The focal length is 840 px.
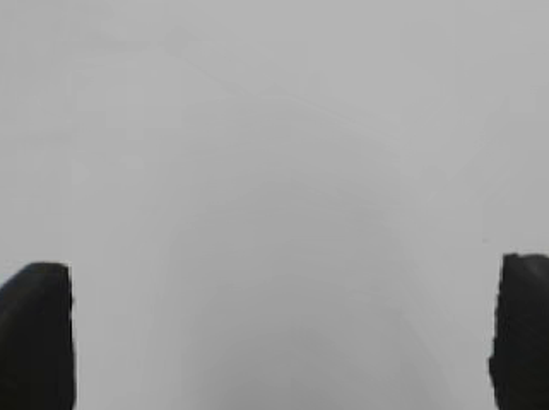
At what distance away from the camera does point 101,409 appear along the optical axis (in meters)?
0.35

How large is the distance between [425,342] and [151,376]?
0.12 meters

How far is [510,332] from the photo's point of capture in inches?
4.49

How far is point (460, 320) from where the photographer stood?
368mm

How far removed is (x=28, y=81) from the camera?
0.45 metres

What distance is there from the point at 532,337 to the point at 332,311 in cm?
26.8

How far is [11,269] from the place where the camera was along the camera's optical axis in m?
0.39

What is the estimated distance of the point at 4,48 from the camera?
46.4 cm

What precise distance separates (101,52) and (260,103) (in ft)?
0.32

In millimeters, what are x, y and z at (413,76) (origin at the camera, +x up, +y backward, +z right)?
(69, -445, 74)

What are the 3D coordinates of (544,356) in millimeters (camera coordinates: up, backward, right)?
(-18, -102, 33)

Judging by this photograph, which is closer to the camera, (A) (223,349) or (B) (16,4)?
(A) (223,349)

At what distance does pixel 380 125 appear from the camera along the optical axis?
16.82 inches

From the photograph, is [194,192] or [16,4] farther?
[16,4]

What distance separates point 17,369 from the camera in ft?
0.33

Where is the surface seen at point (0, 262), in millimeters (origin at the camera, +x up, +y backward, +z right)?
(-26, -389, -124)

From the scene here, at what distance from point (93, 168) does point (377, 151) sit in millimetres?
141

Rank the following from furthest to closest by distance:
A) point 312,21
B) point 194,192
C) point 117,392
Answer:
1. point 312,21
2. point 194,192
3. point 117,392

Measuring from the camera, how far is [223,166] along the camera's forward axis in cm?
41.6

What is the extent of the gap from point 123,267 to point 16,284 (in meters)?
0.28

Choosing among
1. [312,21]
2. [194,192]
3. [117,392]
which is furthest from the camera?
[312,21]

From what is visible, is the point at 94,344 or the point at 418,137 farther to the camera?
the point at 418,137

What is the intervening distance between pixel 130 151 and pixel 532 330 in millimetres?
336
